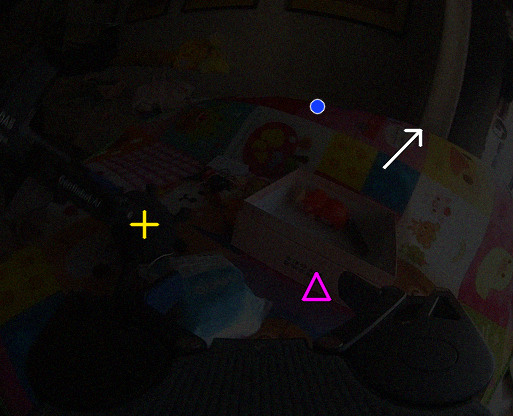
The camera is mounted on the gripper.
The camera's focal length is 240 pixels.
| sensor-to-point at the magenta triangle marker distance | 27 centimeters |
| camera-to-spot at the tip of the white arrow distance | 46 centimeters |
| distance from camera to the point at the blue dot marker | 52 centimeters |
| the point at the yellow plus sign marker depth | 19 centimeters |
